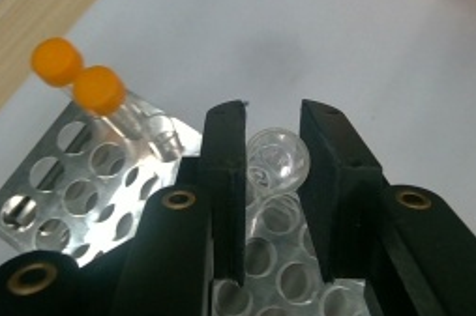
How broad is the ribbed orange cap at (57, 58)?
Probably around 22 millimeters.

What's the distance to the ribbed orange cap at (57, 58) from the camera position?
Maybe 182 millimeters.

